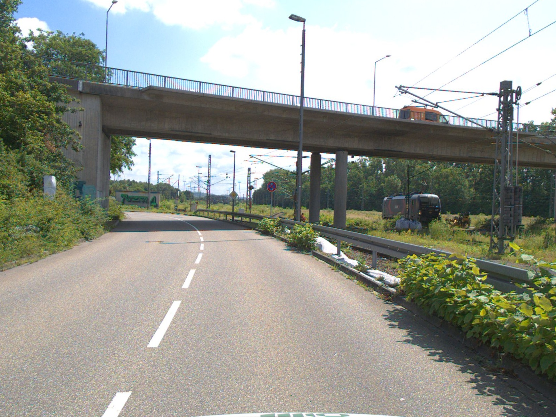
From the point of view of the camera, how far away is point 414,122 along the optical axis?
4300 centimetres

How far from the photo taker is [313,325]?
7.17 meters

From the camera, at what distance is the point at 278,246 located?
2080 centimetres

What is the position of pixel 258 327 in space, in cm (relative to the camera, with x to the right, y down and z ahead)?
(-25, 143, 710)

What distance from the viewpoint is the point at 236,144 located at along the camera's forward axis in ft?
161

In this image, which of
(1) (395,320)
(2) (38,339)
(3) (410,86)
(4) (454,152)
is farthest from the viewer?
(4) (454,152)

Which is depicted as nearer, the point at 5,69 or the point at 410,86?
the point at 410,86

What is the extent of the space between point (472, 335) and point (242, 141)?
4292 cm

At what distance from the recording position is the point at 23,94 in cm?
2581

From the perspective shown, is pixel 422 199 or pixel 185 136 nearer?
pixel 185 136

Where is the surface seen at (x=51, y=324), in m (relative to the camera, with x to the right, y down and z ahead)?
(-2.93, 1.43, 7.23)

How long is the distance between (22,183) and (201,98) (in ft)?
54.5

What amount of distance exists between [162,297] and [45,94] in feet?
68.5

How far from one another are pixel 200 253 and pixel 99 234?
32.9 feet

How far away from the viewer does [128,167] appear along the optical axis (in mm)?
52623

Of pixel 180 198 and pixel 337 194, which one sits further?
pixel 180 198

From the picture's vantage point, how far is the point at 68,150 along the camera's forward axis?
27.4 m

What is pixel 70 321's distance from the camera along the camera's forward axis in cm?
732

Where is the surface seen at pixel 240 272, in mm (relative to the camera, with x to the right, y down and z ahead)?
(-844, 1380, 12690)

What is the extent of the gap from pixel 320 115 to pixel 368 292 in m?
31.3

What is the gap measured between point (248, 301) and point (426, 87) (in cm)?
1693

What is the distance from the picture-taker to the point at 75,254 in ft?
56.8

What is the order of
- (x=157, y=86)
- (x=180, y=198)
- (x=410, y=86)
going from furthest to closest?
(x=180, y=198) → (x=157, y=86) → (x=410, y=86)
